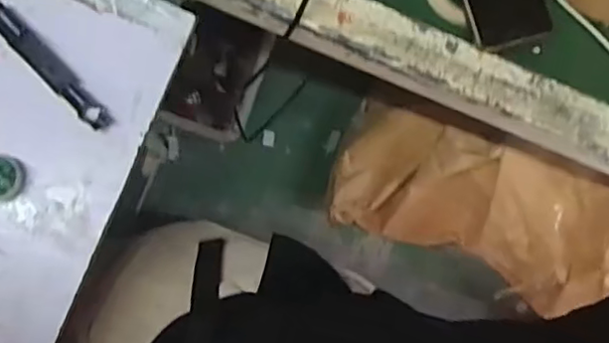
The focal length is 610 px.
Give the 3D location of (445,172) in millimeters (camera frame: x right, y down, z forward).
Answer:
(217, 3, 935)

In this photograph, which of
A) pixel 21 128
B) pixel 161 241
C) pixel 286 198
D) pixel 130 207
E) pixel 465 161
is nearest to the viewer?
pixel 21 128

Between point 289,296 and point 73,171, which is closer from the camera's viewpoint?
point 73,171

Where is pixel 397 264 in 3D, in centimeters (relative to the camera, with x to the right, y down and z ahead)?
(19.3, 19.3, 125.1)

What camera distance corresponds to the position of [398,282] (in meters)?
1.255

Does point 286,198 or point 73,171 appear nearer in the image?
point 73,171

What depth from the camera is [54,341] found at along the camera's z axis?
18.68 inches

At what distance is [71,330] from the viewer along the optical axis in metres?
0.550

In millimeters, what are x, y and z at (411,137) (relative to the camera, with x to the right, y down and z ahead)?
(180, -55, 1021)

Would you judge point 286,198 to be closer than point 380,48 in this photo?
No

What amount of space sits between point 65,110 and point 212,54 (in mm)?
567

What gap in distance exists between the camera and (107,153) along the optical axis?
488 millimetres

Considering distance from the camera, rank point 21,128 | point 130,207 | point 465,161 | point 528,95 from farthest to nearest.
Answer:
point 130,207
point 465,161
point 528,95
point 21,128

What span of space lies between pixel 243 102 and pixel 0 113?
53.4cm

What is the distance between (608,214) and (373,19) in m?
0.513

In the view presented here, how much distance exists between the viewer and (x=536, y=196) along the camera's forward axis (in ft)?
2.846

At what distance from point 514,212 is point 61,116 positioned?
25.76 inches

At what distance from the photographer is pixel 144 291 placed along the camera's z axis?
0.571m

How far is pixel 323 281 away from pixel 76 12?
310 mm

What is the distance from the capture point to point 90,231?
0.487 metres

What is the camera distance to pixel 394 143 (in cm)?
104.7

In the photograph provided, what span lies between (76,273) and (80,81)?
0.152 meters

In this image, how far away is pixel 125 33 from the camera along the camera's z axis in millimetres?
500
